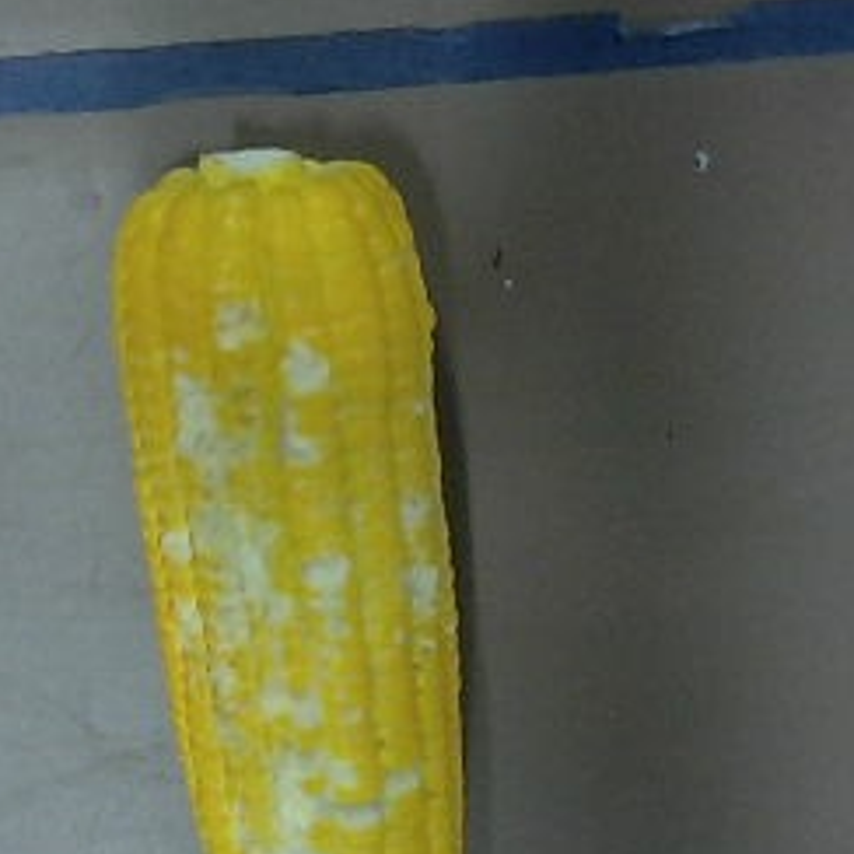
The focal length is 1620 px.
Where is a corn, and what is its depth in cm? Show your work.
Pixel: (285, 635)
Endpoints: (170, 676), (461, 637)
Size in the image = sqrt((461 - 170)^2 + (676 - 637)^2) = 294 px
Real size: about 4.7 cm
Distance = focal length * real size / size in the image = 1620 * 4.7 / 294 = 25.9 cm
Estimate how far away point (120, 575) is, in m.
0.288
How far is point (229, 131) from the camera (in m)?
0.270
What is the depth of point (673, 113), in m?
0.273
